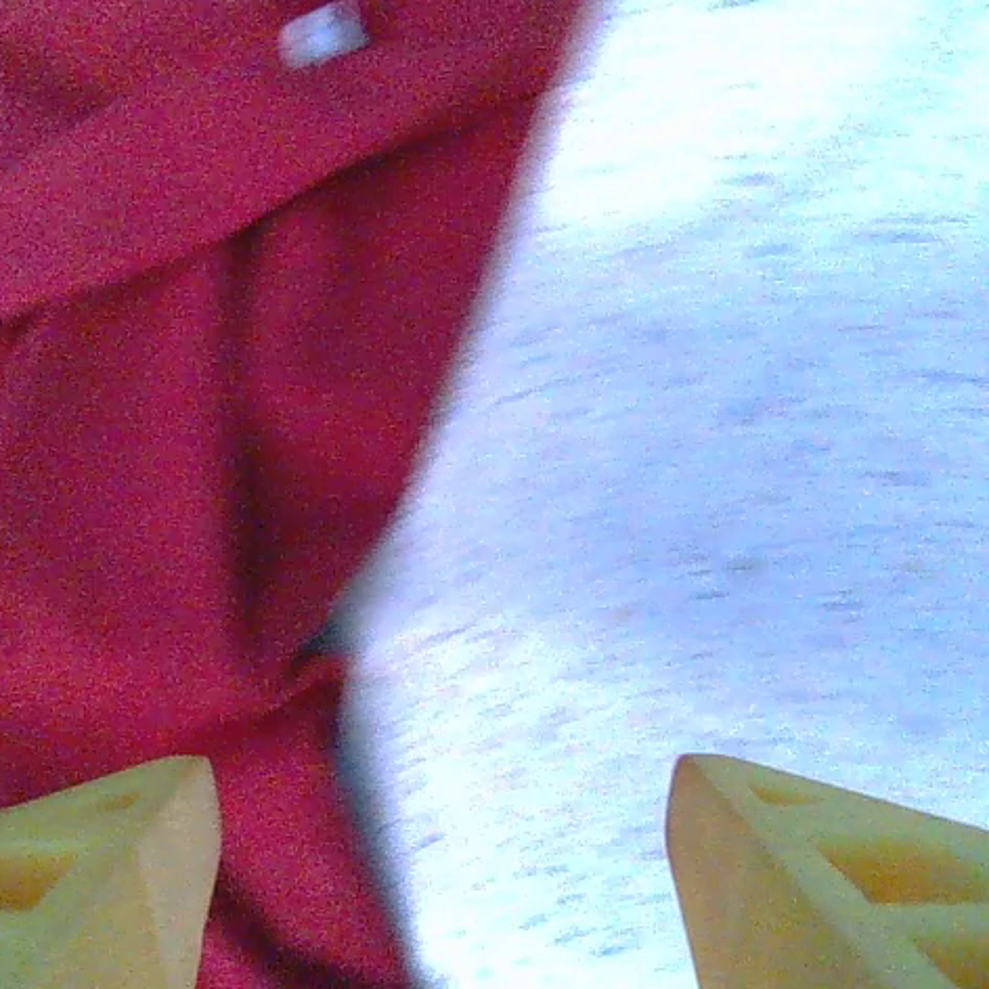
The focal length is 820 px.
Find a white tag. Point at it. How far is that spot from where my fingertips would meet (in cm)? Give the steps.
Where the fingertips would meet: at (442, 799), depth ≈ 9.3 cm
White tag: at (321, 32), depth ≈ 19.0 cm
Ahead = object depth - fingertip depth = 19.0 - 9.3 = 9.7 cm
Right of the fingertips ≈ -2.7 cm
Down from the fingertips ≈ -14.2 cm
Distance = √(ahead² + right² + down²) = √(9.7² + (-2.7)² + (-14.2)²) = 17.4 cm
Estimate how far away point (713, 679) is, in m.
0.163
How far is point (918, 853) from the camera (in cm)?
7.0
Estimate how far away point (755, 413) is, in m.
0.169
